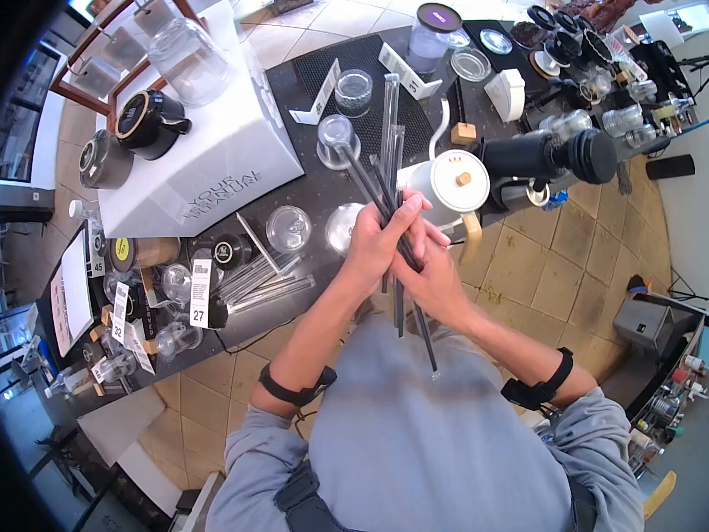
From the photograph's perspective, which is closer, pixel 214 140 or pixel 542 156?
pixel 214 140

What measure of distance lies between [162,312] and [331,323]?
22.51 inches

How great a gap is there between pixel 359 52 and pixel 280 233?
0.51 m

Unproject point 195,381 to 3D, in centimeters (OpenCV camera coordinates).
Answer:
(-108.6, 75.1, 147.8)

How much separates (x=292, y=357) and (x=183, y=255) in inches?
17.96

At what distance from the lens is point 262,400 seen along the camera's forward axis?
328 mm

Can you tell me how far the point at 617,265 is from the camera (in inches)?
59.74

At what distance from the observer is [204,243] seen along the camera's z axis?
1.906ft

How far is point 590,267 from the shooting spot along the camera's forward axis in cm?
153.6

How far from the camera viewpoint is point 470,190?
400 millimetres

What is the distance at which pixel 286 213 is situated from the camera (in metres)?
0.57

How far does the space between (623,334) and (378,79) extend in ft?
8.51

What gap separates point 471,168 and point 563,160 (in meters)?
0.17

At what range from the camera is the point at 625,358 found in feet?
5.20

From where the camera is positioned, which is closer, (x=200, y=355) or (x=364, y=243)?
(x=364, y=243)

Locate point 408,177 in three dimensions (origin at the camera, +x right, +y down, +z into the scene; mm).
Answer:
(105, -179, 524)

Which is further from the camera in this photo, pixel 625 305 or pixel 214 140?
pixel 625 305

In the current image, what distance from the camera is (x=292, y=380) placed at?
332 mm

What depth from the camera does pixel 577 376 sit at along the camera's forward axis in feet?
0.86

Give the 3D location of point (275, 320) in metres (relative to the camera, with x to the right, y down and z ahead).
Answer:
(-0.186, 0.125, 0.614)

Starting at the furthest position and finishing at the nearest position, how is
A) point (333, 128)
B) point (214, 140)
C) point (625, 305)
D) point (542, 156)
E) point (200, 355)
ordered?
1. point (625, 305)
2. point (200, 355)
3. point (333, 128)
4. point (542, 156)
5. point (214, 140)

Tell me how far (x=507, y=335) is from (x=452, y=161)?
0.28 meters

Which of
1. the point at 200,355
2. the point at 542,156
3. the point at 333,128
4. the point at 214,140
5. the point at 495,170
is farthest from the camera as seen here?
the point at 200,355
